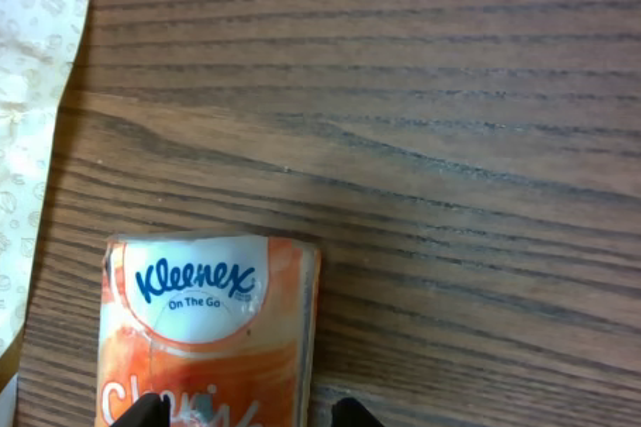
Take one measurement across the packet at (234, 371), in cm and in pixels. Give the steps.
True span ≈ 5.3 cm
Endpoints: (98, 362), (309, 377)
Span in pixels = √((309 − 98)² + (377 − 362)²) = 212 px
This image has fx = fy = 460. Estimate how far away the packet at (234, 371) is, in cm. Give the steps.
Depth = focal length × true span / span in pixels = 460 × 5.3 / 212 = 11.5 cm
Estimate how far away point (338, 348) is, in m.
0.126
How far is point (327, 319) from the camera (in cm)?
12.7
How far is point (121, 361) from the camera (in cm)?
11.3
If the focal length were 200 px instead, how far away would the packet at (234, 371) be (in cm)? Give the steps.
Depth = focal length × true span / span in pixels = 200 × 5.3 / 212 = 5.0 cm
